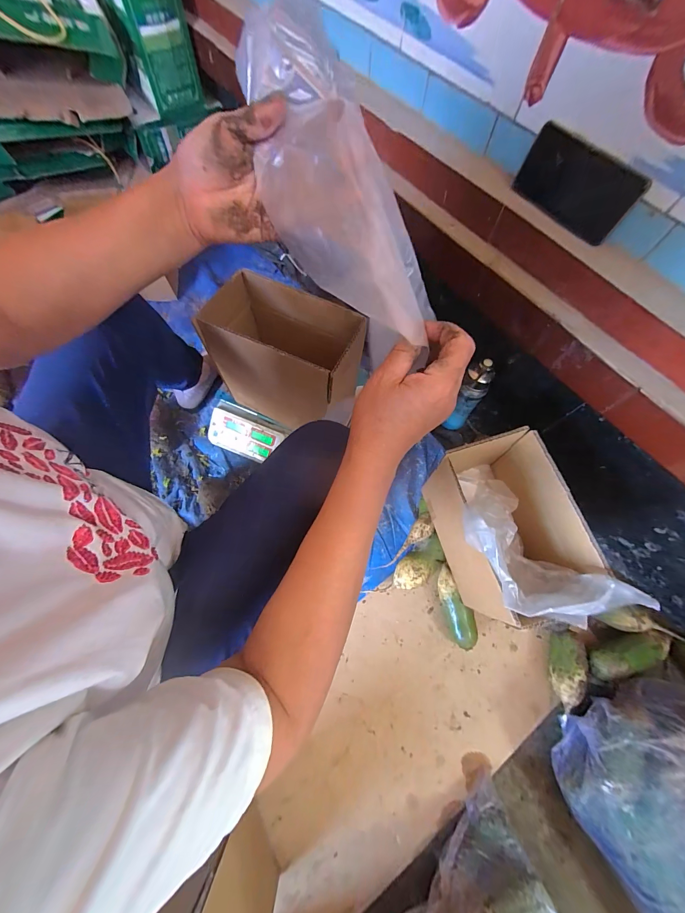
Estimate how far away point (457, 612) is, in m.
0.64
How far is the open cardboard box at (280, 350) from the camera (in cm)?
66.3
